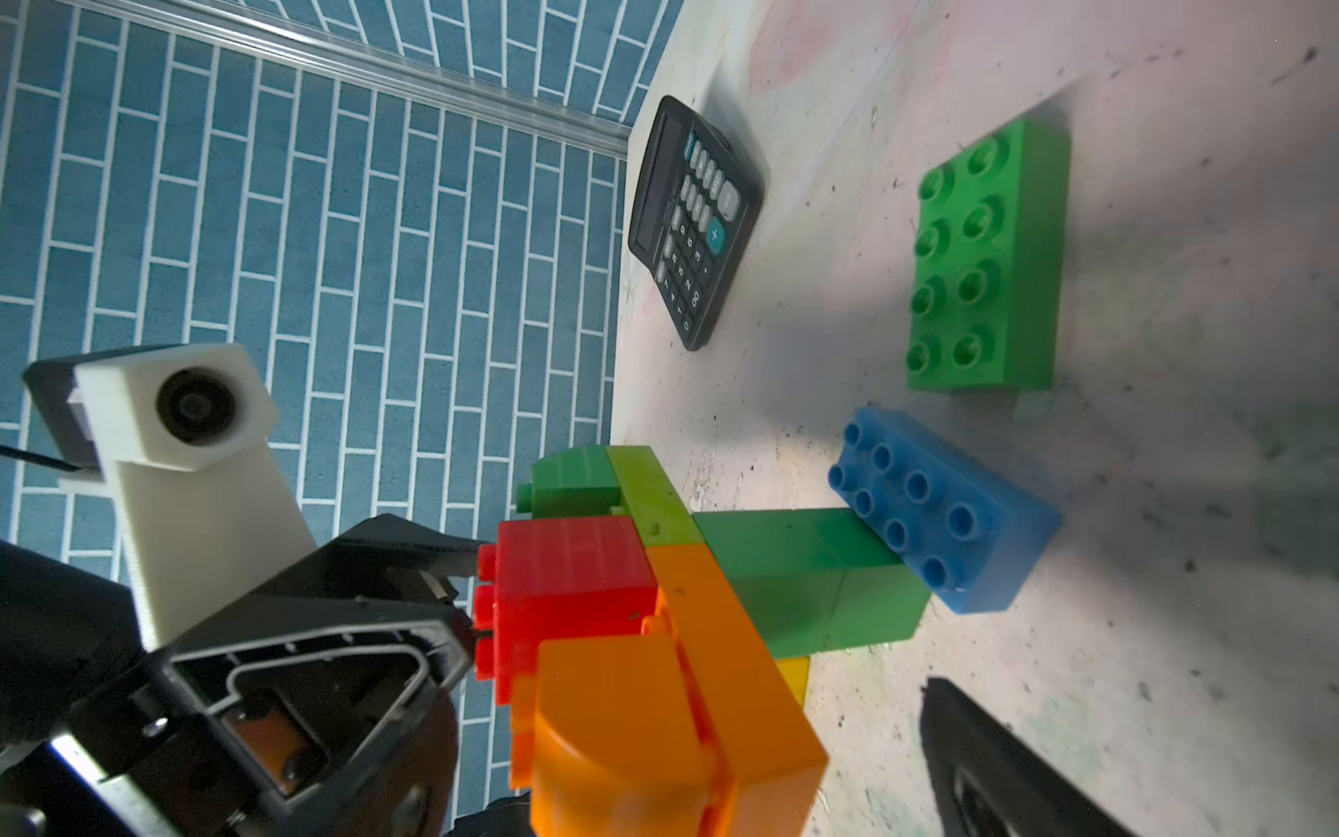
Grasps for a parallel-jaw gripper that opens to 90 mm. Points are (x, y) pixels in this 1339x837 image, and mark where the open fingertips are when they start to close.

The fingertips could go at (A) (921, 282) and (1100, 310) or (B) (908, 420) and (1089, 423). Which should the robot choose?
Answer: A

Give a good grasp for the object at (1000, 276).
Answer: [[887, 347], [1183, 151]]

